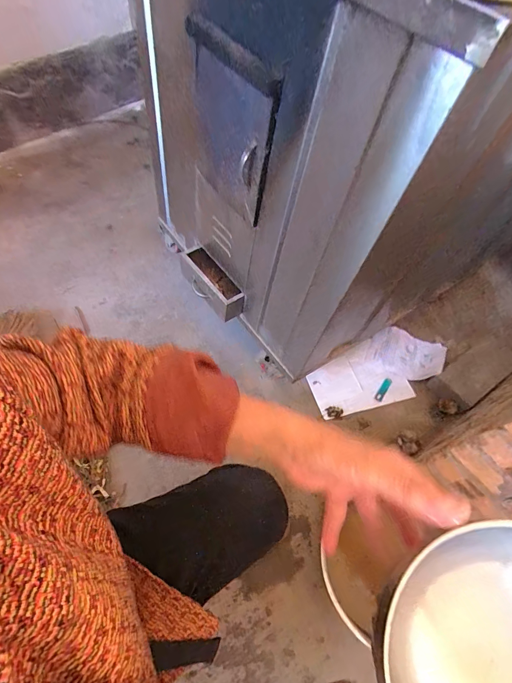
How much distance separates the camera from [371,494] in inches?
11.45

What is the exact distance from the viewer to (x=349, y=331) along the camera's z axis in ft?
2.771

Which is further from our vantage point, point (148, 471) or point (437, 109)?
point (148, 471)

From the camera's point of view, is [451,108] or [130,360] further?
[451,108]

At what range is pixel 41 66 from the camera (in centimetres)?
127.3

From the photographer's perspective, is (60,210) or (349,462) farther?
(60,210)

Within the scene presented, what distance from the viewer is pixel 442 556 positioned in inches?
9.49

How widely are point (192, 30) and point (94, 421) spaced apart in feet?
2.121

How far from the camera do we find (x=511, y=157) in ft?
2.172

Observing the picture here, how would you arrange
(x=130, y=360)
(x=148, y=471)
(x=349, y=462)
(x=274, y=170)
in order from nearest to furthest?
1. (x=349, y=462)
2. (x=130, y=360)
3. (x=274, y=170)
4. (x=148, y=471)

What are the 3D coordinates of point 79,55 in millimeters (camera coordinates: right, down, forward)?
(-629, -942, 1326)

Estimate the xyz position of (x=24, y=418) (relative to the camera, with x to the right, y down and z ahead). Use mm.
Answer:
(-134, 46, 175)

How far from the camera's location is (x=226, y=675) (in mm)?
548

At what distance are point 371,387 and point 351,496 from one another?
2.394 ft

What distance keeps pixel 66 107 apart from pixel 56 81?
8.4cm

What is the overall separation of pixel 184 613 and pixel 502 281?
1.355 meters

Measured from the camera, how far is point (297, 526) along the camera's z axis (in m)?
0.734

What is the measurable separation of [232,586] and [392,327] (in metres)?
0.818

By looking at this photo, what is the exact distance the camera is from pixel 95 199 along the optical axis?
1227mm

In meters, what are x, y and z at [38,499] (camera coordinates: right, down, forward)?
(-0.133, 0.097, 0.175)

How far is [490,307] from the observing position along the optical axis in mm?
1272

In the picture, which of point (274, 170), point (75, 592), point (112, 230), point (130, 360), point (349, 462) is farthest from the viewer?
point (112, 230)

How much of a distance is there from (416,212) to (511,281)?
0.856 meters
